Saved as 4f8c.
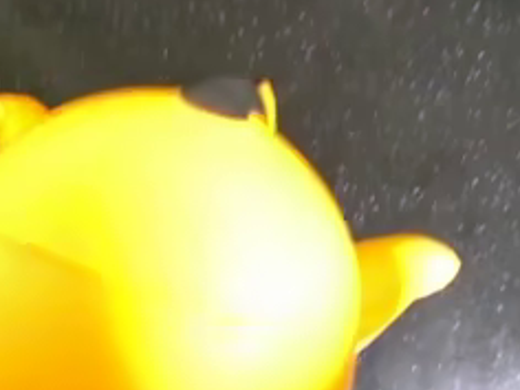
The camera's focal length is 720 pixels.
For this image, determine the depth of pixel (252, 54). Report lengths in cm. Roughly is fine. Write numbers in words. Twenty-one centimetres
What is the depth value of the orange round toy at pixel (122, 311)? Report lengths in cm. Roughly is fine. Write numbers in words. Eight centimetres
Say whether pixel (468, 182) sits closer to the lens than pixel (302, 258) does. No
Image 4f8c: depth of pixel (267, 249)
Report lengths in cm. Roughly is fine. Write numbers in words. Nine centimetres
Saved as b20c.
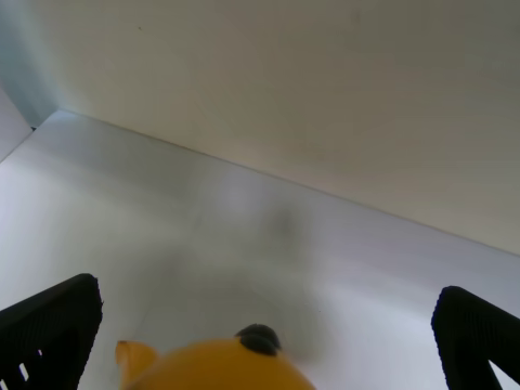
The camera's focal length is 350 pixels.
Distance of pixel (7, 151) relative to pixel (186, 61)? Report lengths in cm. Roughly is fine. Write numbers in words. Sixteen centimetres
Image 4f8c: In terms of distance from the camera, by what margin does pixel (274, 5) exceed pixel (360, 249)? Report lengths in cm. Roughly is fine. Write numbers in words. Six centimetres
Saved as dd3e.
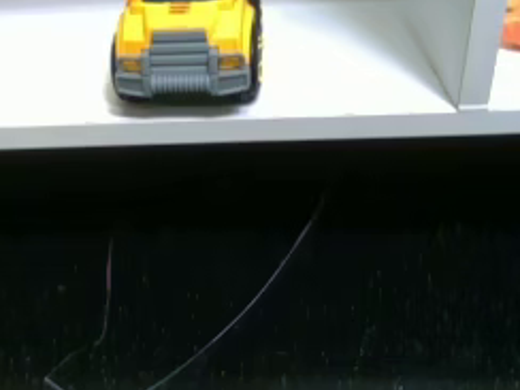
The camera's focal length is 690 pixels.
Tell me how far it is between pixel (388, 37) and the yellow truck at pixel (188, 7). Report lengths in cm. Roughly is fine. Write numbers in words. Twelve centimetres
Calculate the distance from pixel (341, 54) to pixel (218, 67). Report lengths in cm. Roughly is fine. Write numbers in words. Nine centimetres
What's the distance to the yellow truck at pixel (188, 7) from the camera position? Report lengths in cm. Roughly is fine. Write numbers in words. Twenty-seven centimetres
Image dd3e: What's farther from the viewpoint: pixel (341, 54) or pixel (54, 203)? Pixel (54, 203)
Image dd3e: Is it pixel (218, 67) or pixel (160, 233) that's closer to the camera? Pixel (218, 67)
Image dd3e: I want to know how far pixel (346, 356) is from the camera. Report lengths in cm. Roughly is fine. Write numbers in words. Thirty-one centimetres
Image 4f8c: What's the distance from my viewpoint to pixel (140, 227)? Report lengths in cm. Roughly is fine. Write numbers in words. Nine centimetres
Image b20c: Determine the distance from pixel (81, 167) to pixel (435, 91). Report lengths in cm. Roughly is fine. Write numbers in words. Twenty-three centimetres
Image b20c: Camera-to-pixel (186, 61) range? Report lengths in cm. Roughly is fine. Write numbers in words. Twenty centimetres
